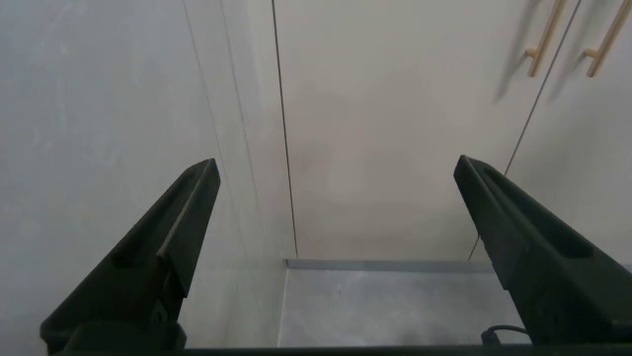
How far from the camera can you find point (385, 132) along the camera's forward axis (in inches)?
20.51

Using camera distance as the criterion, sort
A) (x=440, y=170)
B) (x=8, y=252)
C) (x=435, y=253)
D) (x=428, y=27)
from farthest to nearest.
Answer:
(x=435, y=253) > (x=440, y=170) > (x=428, y=27) > (x=8, y=252)

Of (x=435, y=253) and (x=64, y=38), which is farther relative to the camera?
(x=435, y=253)

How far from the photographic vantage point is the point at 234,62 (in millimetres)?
342

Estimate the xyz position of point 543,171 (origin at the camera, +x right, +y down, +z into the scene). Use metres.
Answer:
(0.406, -0.018, 0.567)

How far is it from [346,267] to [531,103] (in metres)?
0.55

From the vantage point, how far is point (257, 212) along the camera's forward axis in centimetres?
46.1

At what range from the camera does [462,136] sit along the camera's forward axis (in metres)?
0.53

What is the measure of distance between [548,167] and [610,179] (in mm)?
125

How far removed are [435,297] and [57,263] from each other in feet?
2.58

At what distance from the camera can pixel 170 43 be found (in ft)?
0.68

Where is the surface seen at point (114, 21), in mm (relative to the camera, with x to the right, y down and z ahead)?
(-98, -78, 154)

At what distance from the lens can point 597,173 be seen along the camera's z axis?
1.862 ft

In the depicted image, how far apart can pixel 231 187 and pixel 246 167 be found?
0.06 meters

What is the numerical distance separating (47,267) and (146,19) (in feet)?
0.45

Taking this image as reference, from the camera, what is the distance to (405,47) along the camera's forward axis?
437 mm

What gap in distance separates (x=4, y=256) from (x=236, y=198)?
0.26m

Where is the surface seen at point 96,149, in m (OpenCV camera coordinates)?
(-0.100, -0.015, 0.145)

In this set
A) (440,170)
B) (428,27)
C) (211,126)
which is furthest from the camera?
(440,170)

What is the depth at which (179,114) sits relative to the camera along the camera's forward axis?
0.729 ft

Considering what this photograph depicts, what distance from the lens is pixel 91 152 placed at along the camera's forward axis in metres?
0.14

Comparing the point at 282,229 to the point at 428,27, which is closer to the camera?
the point at 428,27

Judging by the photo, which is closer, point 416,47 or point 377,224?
point 416,47
